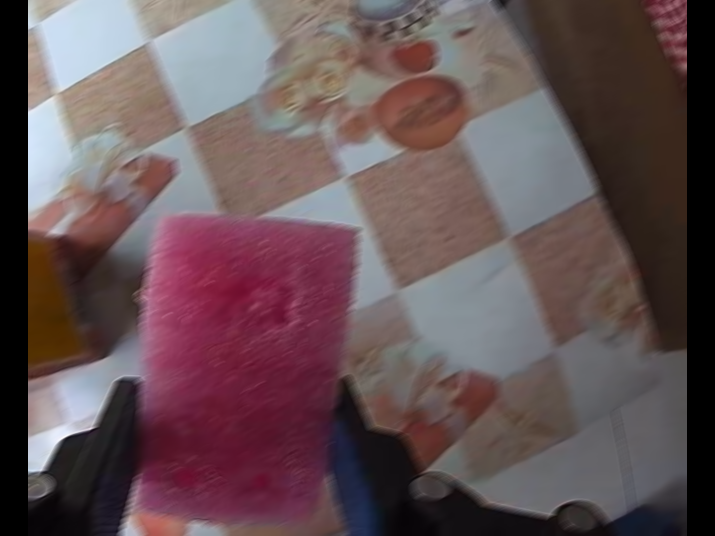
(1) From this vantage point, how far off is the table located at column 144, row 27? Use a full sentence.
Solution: Relative to the camera, the table located at column 144, row 27 sits at a depth of 26 centimeters.
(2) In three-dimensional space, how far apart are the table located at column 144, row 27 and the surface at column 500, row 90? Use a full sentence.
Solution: Measured in 3D, the distance from the table located at column 144, row 27 to the surface at column 500, row 90 is 21 centimeters.
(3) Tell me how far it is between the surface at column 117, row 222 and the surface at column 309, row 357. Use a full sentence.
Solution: The direct distance between the surface at column 117, row 222 and the surface at column 309, row 357 works out to 20 centimeters.
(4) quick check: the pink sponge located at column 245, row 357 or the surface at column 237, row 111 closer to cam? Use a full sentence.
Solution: In the comparison between the pink sponge located at column 245, row 357 and the surface at column 237, row 111, the closer to the camera is the pink sponge located at column 245, row 357.
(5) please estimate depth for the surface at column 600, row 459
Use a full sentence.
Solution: The camera sees the surface at column 600, row 459 at a depth of 83 centimeters.
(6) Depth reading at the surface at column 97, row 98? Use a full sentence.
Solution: The surface at column 97, row 98 has a depth from the camera of 25 centimeters.
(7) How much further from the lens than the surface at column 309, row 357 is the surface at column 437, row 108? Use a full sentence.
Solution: Behind the surface at column 309, row 357, at a greater camera distance, sits the surface at column 437, row 108, by 16 centimeters.
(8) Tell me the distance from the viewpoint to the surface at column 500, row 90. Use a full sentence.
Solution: The image puts the surface at column 500, row 90 at a depth of 26 centimeters.
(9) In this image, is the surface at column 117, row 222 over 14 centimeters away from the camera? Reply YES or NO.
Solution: YES
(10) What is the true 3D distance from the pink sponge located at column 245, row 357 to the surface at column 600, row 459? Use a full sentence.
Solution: Measured point to point, the pink sponge located at column 245, row 357 and the surface at column 600, row 459 are 94 centimeters apart.
